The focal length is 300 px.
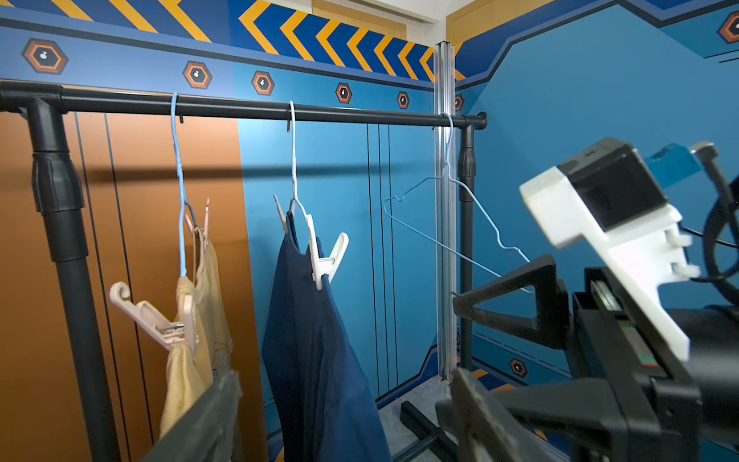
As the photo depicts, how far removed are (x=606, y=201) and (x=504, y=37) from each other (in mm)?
772

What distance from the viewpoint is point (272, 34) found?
1.883 ft

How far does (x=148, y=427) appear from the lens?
51.6 cm

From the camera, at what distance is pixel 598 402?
0.433ft

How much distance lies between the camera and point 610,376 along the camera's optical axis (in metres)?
0.14

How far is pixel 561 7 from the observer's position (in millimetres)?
650

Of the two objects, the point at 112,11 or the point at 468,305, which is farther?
the point at 112,11

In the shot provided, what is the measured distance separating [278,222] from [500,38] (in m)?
0.69

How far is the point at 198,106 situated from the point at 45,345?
16.92 inches

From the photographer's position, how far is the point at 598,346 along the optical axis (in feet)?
0.52

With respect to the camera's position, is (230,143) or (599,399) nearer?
(599,399)

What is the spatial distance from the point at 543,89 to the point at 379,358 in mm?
754

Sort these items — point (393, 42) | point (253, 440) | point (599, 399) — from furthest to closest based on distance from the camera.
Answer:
point (393, 42) > point (253, 440) > point (599, 399)

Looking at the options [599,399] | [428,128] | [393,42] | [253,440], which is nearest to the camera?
[599,399]

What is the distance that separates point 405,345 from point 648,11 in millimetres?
870

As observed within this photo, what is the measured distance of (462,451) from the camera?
100 millimetres

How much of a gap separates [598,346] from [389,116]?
367 millimetres

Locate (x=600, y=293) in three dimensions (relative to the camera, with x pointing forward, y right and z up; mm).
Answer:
(197, 141, -35)

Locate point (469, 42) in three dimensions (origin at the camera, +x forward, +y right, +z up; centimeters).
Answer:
(81.7, 26.8, 48.2)

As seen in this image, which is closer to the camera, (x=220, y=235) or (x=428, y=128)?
(x=220, y=235)

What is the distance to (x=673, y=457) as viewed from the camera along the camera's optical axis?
0.446 ft

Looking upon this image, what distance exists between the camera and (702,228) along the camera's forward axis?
555mm

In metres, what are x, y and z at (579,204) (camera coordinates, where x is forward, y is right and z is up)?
(0.147, 0.097, 0.012)
